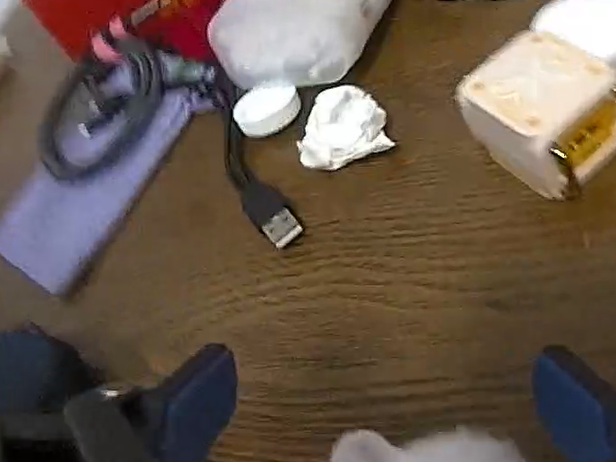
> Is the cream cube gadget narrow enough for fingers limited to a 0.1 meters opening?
yes
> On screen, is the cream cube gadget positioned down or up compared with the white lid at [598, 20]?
down
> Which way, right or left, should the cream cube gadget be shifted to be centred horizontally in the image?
left
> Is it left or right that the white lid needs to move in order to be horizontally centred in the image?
left
